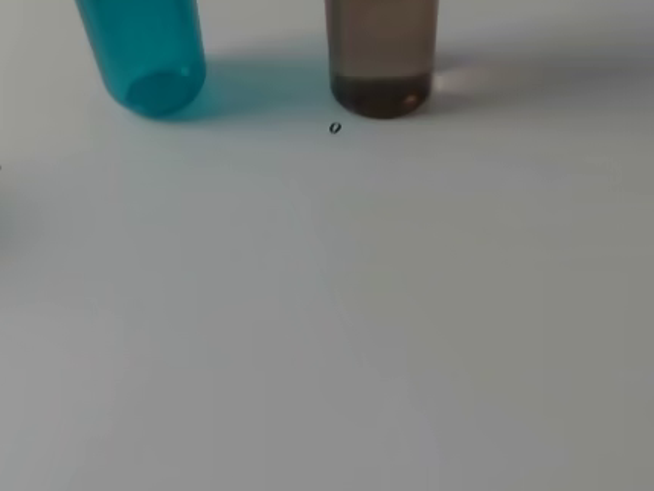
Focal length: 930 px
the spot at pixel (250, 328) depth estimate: 43.8 centimetres
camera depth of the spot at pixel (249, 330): 43.8 centimetres
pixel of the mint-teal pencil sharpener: No mint-teal pencil sharpener in this image
